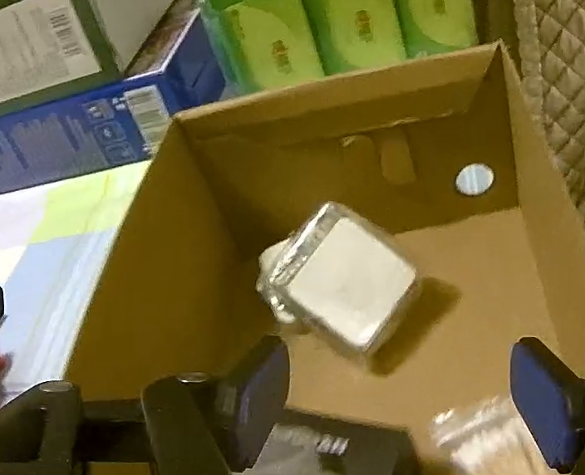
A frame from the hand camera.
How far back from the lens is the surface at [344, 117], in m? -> 0.378
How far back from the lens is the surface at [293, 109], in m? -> 0.378
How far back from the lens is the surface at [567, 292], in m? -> 0.270
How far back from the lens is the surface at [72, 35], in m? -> 0.539
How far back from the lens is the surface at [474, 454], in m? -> 0.282
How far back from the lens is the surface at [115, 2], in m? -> 0.561
